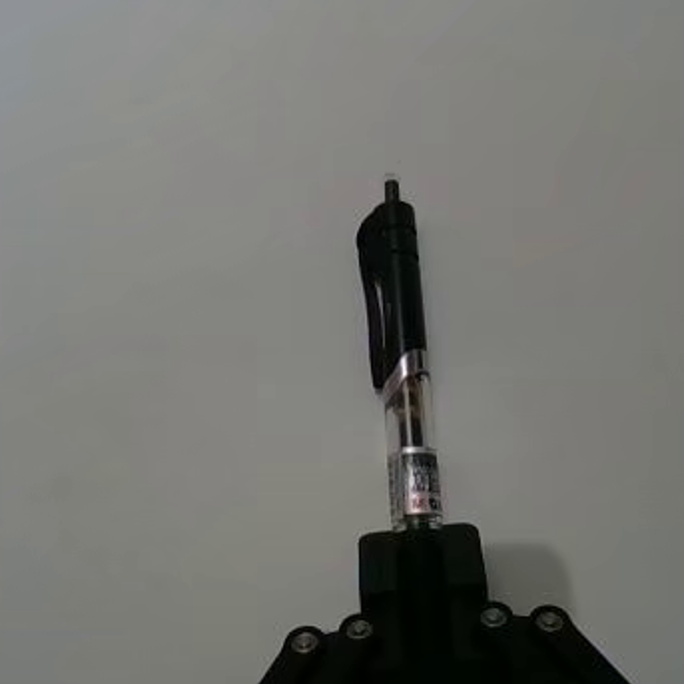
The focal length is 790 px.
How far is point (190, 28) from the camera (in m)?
0.252
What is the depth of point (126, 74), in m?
0.246
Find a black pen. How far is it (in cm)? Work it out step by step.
Position in the image: (387, 234)
Edge pixels: (371, 356), (425, 351)
Span in pixels = √((425 - 371)² + (356 - 351)²) = 54 px
Physical span ≈ 1.4 cm
Distance = focal length · physical span / span in pixels = 790 · 1.4 / 54 = 20.5 cm
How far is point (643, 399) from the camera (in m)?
0.191
